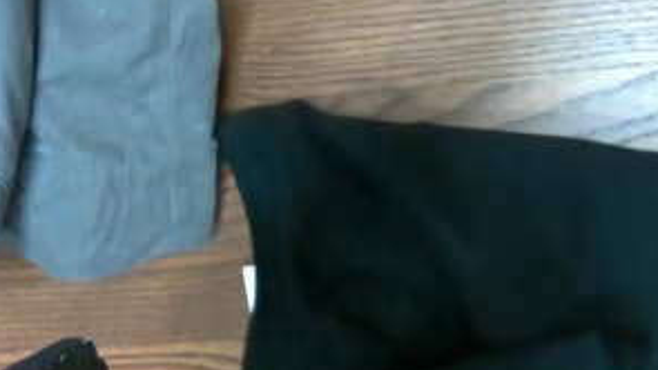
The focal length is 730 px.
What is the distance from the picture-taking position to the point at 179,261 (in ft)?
1.330

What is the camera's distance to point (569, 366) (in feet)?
1.142

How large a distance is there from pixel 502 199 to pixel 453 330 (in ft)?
0.233

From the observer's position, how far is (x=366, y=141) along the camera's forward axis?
36.7cm

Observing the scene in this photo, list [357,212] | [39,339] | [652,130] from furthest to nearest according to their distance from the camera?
1. [39,339]
2. [357,212]
3. [652,130]

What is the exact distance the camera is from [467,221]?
0.357 metres

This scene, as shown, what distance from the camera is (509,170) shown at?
1.155 ft

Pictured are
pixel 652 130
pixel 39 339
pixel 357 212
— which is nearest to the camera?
pixel 652 130

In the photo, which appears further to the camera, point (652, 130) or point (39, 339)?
point (39, 339)

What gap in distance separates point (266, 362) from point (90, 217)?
11.7cm

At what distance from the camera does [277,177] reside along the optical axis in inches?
14.91

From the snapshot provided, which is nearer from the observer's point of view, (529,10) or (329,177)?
(529,10)

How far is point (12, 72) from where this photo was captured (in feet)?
0.996

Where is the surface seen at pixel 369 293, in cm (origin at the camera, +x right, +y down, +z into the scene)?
(2.2, 5.4, 37.4)

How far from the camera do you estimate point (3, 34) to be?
0.298m

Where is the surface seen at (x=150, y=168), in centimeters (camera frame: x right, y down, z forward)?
(-7.8, -0.8, 34.3)

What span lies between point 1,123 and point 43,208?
0.048m

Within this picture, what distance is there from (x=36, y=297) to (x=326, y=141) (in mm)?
184

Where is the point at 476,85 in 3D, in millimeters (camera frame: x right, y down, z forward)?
(74, -50, 357)

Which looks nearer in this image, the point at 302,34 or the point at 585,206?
the point at 585,206

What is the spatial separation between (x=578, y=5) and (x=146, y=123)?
0.693 feet

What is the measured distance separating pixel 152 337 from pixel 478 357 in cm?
17.3

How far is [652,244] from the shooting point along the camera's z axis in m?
0.334
